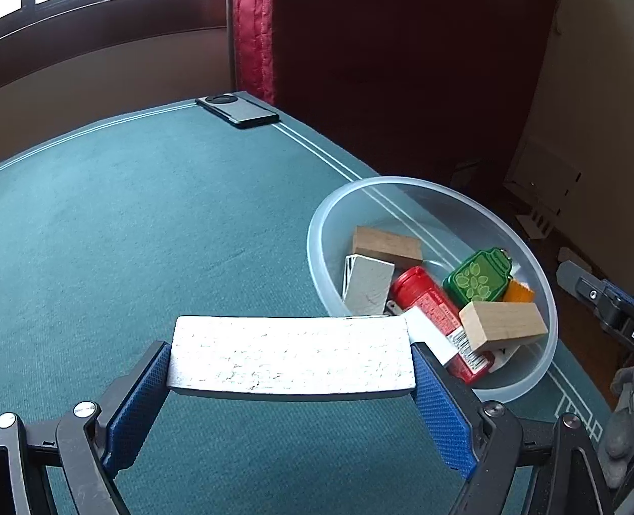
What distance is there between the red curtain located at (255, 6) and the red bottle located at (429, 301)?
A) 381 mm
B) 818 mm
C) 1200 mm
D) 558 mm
D
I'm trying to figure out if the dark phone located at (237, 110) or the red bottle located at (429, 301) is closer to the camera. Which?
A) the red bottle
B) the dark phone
A
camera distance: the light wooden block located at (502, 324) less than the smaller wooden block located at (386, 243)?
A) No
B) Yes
B
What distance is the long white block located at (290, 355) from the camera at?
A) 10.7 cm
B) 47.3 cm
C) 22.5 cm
A
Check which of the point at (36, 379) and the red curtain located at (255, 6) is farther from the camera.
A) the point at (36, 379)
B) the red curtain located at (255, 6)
B
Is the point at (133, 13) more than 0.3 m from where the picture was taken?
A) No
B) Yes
B
